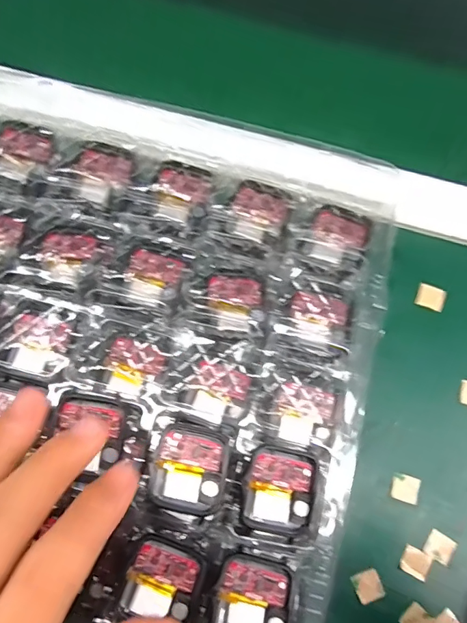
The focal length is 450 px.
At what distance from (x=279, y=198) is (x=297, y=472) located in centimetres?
15.8

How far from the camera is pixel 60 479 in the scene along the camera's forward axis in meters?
0.139

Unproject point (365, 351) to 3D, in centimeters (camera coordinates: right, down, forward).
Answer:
(7.7, 2.7, 28.1)

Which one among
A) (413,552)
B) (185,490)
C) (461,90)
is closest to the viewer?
(185,490)

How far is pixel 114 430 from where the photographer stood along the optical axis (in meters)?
0.211

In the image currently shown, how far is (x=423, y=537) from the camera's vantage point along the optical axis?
258 mm

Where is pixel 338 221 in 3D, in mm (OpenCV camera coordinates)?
(60, -49, 296)

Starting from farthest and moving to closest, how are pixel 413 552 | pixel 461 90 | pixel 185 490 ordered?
pixel 461 90, pixel 413 552, pixel 185 490

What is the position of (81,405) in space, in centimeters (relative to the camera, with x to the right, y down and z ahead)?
(-7.6, 4.8, 21.1)

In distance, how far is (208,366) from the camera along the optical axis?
0.237 metres

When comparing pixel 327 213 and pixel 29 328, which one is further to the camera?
pixel 327 213

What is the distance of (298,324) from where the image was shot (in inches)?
10.11

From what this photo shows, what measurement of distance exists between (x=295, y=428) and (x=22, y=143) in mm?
235

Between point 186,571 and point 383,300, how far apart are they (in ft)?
0.635

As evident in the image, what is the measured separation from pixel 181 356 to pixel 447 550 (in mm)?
191

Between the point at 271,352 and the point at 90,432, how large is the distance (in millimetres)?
123

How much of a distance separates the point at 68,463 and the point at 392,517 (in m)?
0.203

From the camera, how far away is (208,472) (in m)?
0.216

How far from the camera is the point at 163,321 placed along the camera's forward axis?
247 mm

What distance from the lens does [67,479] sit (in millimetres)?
141

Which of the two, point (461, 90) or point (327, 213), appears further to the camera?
point (461, 90)

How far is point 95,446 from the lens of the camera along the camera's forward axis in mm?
151
